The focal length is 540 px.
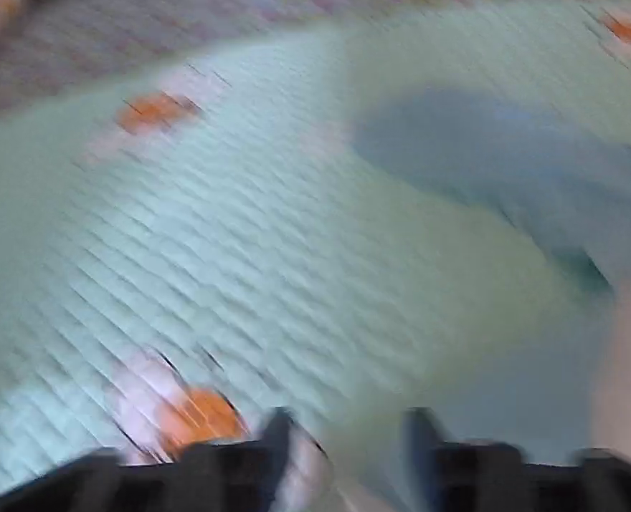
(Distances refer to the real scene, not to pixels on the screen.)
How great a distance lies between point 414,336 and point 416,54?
37.5 cm

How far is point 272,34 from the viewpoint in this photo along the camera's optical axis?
683 mm

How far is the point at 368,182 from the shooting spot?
40.7 centimetres

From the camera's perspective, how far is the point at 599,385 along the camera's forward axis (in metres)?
0.251

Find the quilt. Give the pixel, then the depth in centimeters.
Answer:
(201,243), 39.4 centimeters

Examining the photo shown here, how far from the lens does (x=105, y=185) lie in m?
0.486

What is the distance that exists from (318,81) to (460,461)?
1.653 feet

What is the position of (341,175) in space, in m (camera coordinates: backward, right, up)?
(-0.419, 0.020, 0.063)

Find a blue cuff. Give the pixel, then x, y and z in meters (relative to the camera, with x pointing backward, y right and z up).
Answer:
(546, 177), at (-0.372, 0.171, 0.060)

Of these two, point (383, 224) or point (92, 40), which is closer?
point (383, 224)

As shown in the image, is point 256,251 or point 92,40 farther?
point 92,40

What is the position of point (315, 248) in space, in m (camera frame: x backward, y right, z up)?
(-0.367, 0.000, 0.005)

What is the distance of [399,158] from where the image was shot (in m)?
0.420

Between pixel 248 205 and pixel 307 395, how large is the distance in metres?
0.179

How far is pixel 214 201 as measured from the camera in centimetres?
42.6

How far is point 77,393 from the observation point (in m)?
0.316

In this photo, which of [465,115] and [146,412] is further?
[465,115]

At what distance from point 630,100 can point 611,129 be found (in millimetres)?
66

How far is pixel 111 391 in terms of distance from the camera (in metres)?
0.313
